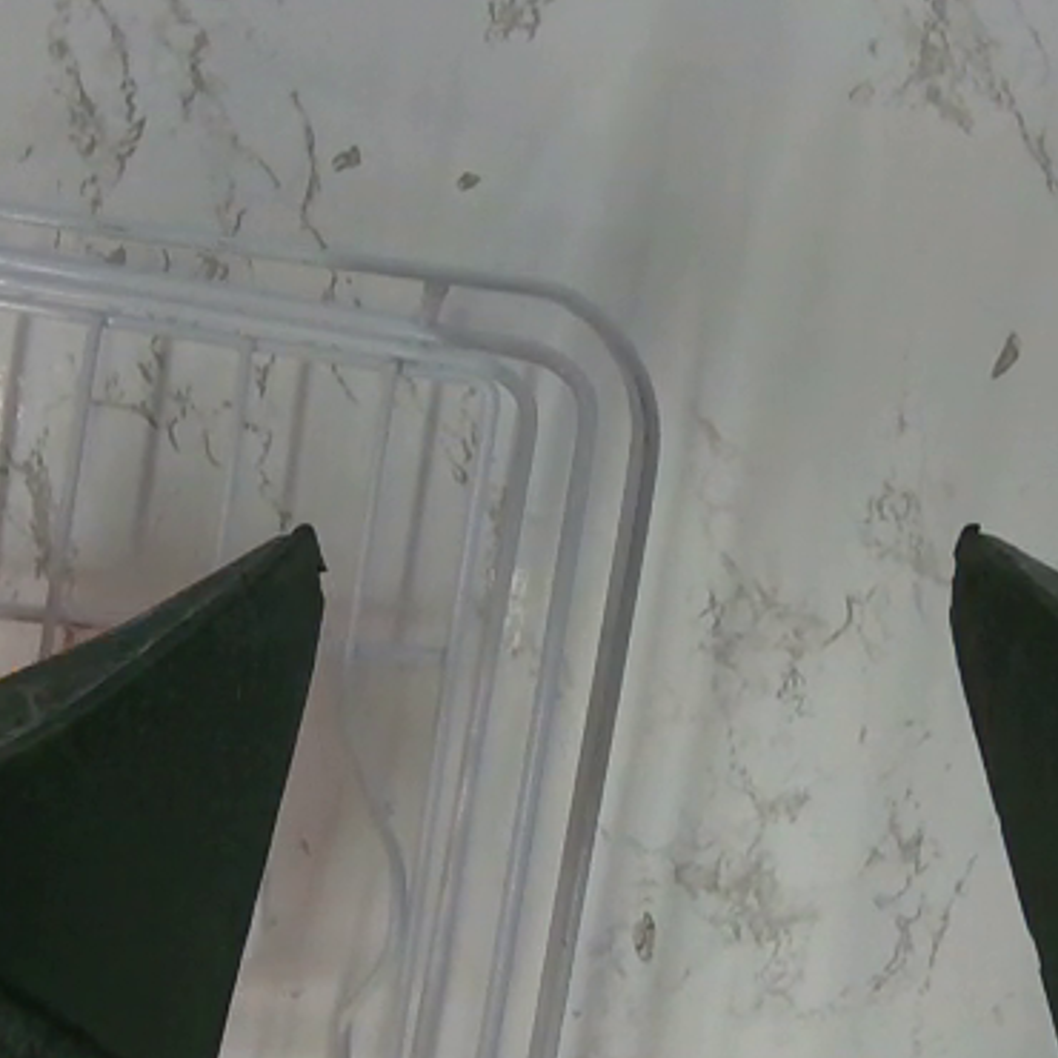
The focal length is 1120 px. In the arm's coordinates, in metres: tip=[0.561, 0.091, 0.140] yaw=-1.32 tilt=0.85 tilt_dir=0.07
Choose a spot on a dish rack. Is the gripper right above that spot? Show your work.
Dish rack: pixel (18, 421)
Spot straight below the gripper: (534, 481)
Gap right in the image ≈ -0.113 m
Gap up in the image ≈ 0.015 m
Image right, in the arm's axes = (cos(yaw), sin(yaw)) = (cos(-1.32), sin(-1.32)) = (0.248, -0.969)
Image up, in the arm's axes = (-sin(yaw), cos(yaw)) = (0.969, 0.248)
Move = gap right * image right + gap up * image up = -0.113 * (0.248, -0.969) + 0.015 * (0.969, 0.248) = (-0.013, 0.113) m
Goal = tip + move = (0.561, 0.091) + (-0.013, 0.113) = (0.548, 0.204) m
Distance to move = sqrt((-0.013)^2 + 0.113^2) = 0.114 m
Lined up (within 0.02 m)? 0.114 >= 0.02, so no
